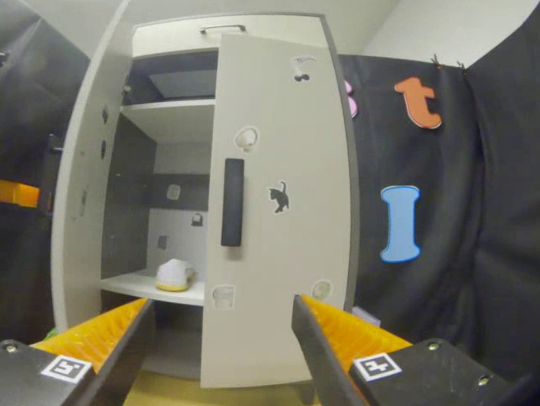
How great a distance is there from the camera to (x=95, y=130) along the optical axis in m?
0.42

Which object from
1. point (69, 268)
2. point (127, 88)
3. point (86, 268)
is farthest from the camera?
point (127, 88)

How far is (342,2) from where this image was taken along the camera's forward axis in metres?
1.60

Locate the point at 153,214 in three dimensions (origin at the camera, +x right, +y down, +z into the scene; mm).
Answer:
(-363, 44, 787)

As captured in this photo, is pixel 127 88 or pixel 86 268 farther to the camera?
pixel 127 88

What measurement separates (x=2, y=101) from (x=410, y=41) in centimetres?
237.1

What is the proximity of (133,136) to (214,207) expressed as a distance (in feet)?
1.39

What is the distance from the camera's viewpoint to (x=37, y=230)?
2.239ft

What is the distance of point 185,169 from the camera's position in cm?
80.5

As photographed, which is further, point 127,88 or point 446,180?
point 446,180

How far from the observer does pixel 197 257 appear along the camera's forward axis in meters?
0.78

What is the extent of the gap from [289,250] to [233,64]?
385mm

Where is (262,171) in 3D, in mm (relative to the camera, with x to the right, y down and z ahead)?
(-11, -56, 422)

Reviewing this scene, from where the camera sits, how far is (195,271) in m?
0.78

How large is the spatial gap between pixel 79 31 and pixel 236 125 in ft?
3.78

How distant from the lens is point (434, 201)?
95.0cm

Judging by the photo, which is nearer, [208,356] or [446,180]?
[208,356]

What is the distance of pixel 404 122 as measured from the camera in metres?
0.99

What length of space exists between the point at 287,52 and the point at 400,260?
89.0 centimetres

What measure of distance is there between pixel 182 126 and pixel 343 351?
709 mm

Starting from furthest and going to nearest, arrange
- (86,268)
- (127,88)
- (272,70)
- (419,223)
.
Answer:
(419,223)
(127,88)
(272,70)
(86,268)

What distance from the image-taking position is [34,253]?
65.7 cm

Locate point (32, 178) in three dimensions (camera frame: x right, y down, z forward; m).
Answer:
(-0.804, -0.087, 0.650)
